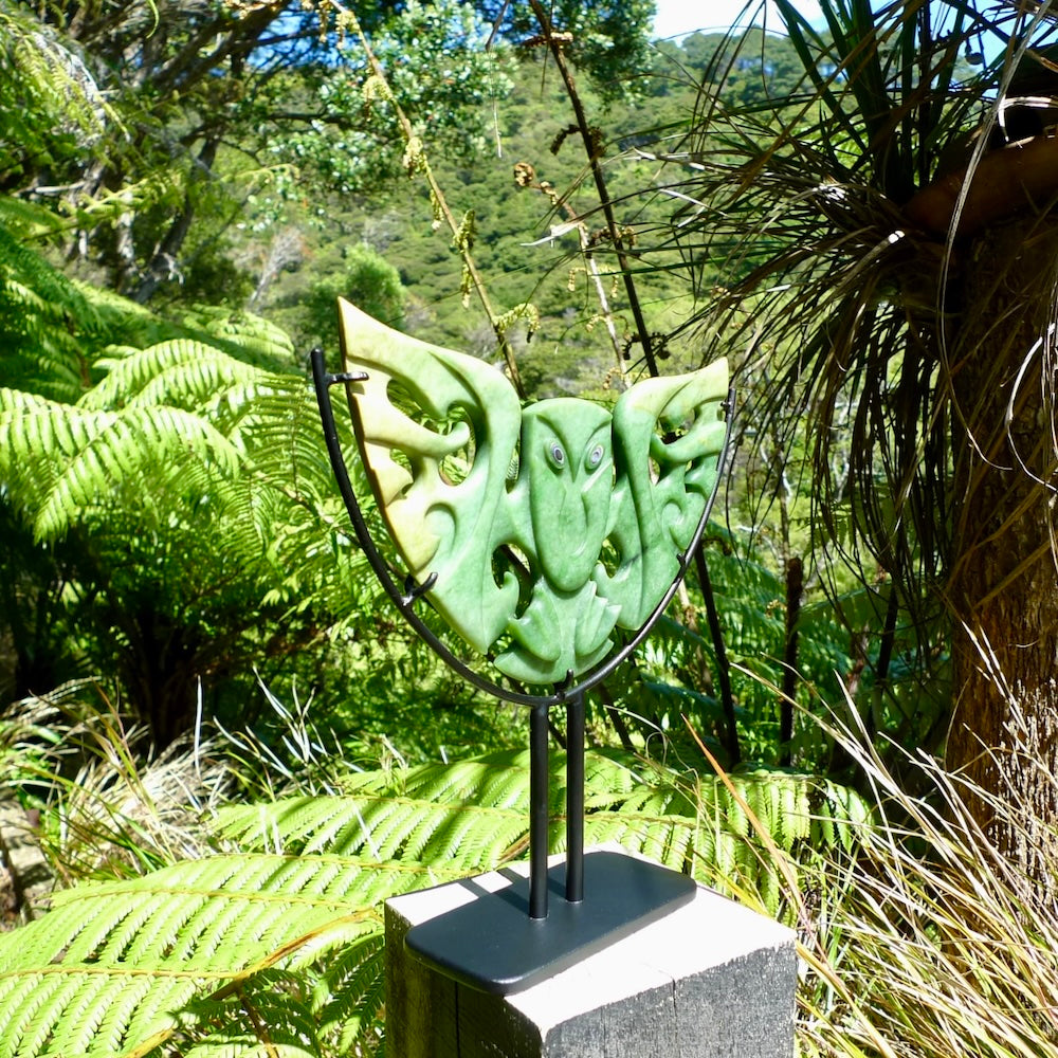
1. The jade owl sculpture at <530, 495> is how far from the camera? Use a full sentence.
The camera depth at the jade owl sculpture at <530, 495> is 990 millimeters.
2. Who is nearer to the camera, the black metal base at <554, 938> or the surface at <1049, 176>? Use a full sentence.
Between the black metal base at <554, 938> and the surface at <1049, 176>, the one that comes first in depth is the black metal base at <554, 938>.
3. From where this photo was taken, how far away is the metal rod support at <537, 813>? Use a full sentence.
The distance between the lens and the metal rod support at <537, 813> is 1034 millimeters.
4. In terms of depth, which comes first from the camera: the surface at <278, 865> or the carved wing at <437, 466>? Use a full sentence.
Checking the surface at <278, 865> against the carved wing at <437, 466>, the one with less depth is the carved wing at <437, 466>.
5. Give me the depth of the surface at <1000, 608>. Use a full sentence.
Judging by eye, the surface at <1000, 608> is 1334 millimeters from the camera.
6. Can you tell how far the surface at <860, 478> is from the camera? Use a full sentence.
Judging by eye, the surface at <860, 478> is 1515 millimeters from the camera.
